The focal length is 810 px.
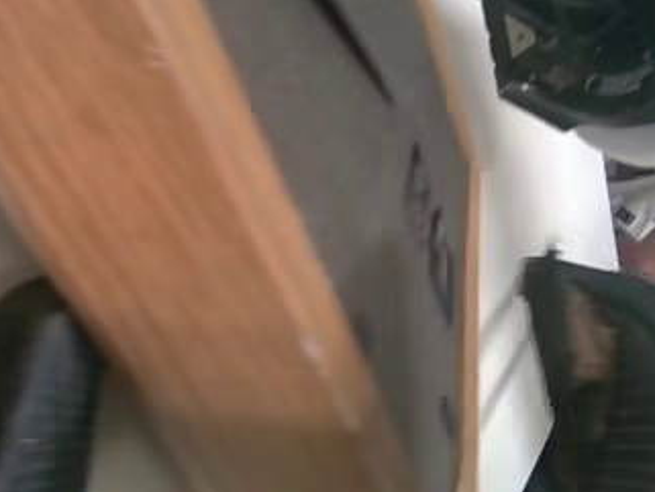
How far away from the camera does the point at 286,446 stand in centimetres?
7.9

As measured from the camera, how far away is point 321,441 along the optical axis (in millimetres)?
78

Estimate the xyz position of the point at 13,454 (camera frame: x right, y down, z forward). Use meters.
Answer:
(-0.026, 0.017, 0.065)

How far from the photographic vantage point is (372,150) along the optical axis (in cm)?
11.1

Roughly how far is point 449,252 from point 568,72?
8.4 centimetres

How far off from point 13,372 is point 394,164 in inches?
2.63

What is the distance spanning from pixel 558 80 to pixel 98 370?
150mm

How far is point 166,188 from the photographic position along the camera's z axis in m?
0.066

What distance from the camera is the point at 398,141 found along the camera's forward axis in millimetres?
125

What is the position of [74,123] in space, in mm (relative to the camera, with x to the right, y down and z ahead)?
(-21, -10, 64)

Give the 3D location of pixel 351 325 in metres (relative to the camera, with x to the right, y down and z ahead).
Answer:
(0.002, 0.008, 0.078)

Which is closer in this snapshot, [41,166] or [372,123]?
[41,166]

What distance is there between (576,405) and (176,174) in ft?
0.164

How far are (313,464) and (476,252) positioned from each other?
87mm

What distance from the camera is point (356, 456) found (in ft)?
0.256

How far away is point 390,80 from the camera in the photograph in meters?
0.126

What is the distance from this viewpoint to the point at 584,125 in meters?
0.211

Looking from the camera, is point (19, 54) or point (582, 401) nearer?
point (19, 54)

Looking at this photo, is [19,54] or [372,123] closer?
[19,54]

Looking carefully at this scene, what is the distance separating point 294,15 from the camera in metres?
0.093
